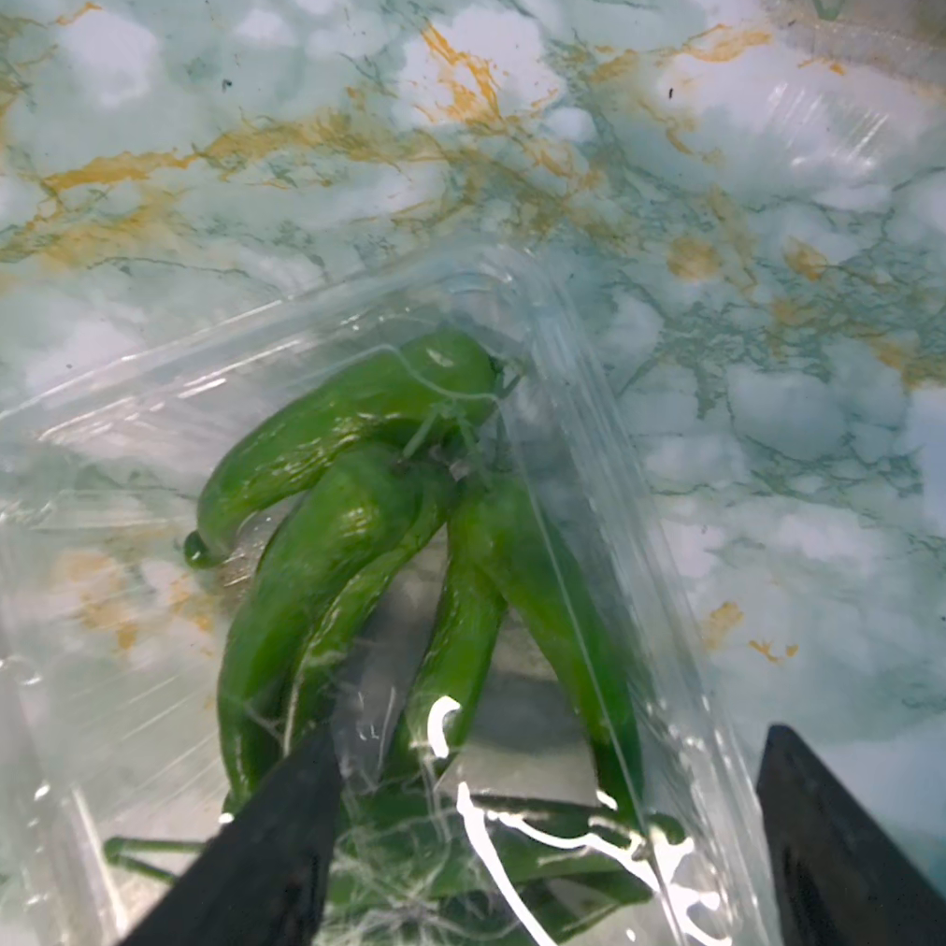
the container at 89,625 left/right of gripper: left
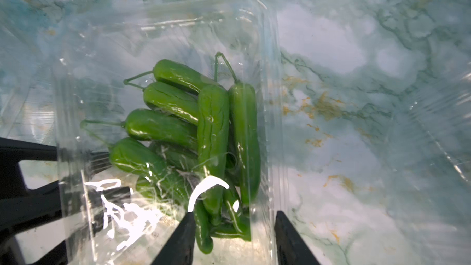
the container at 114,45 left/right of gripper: left
